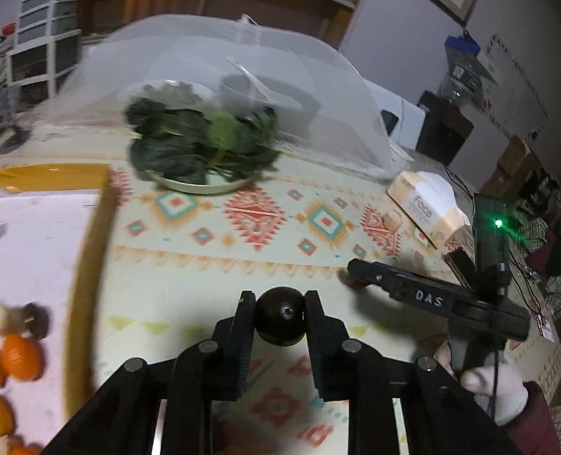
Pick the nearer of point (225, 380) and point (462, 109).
point (225, 380)
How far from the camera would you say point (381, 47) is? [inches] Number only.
42.2
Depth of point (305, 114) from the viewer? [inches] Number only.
14.5
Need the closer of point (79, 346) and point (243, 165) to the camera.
point (79, 346)
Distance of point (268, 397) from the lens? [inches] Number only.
6.2
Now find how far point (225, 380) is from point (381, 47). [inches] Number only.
62.8
